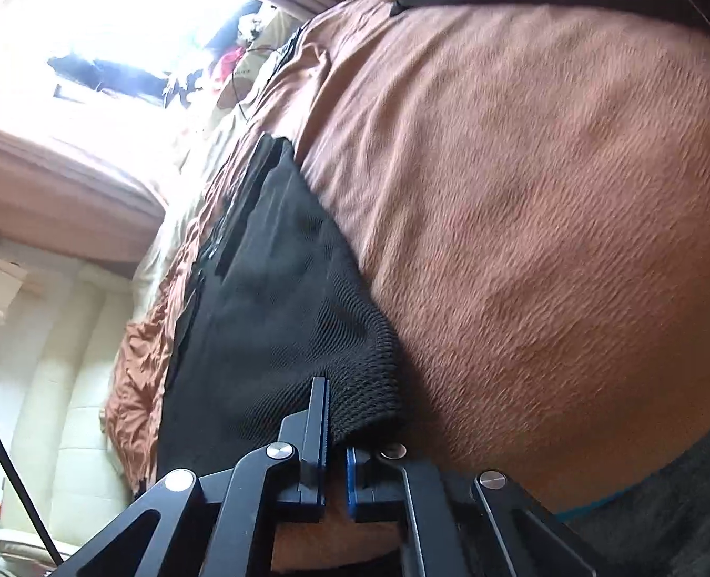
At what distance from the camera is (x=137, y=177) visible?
140.3 centimetres

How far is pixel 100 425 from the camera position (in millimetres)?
1023

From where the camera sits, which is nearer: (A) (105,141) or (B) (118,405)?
(B) (118,405)

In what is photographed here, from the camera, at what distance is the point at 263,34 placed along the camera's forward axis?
128.9 cm

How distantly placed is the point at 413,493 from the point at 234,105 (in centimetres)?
184.0

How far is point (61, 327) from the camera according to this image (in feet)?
4.278

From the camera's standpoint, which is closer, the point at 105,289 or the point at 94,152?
the point at 94,152

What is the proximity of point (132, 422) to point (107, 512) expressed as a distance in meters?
0.426

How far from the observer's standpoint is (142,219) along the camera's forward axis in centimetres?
160.2

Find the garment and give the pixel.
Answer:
[281,286]

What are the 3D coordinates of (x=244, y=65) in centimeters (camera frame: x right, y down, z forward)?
(-54.1, -115.5, 137.2)

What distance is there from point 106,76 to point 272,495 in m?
2.284

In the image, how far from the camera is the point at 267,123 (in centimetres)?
60.2

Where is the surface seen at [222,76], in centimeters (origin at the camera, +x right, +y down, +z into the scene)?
(-68.9, -115.9, 144.2)

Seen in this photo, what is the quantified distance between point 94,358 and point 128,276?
664 millimetres

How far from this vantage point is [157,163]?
5.085 feet

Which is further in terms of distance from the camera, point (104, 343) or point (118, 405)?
point (104, 343)

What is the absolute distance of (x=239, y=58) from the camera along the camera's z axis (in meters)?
1.392
